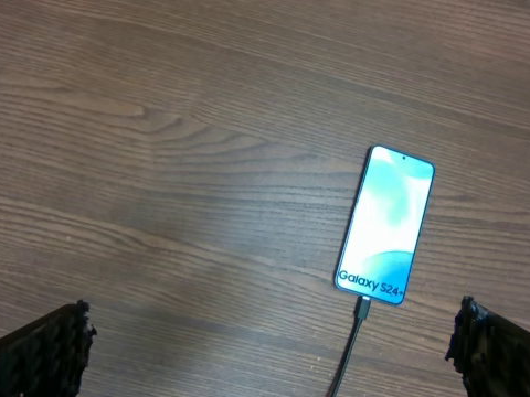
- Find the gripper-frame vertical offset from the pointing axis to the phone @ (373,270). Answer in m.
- down by 0.155 meters
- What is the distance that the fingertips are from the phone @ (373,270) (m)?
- around 0.298 meters
